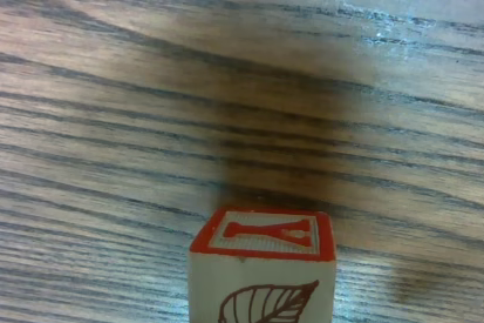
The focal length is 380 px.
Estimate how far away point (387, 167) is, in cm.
9.7
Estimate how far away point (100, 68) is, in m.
0.092
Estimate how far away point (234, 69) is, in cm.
9.1
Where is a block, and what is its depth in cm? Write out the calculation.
Position in the image: (263, 264)
Endpoints: (189, 291), (332, 300)
Size in pixels = sqrt((332 - 189)**2 + (300 - 291)**2) = 143 px
True size ~ 2.8 cm
Distance from the camera = focal length * true size / size in pixels = 380 * 2.8 / 143 = 7.4 cm
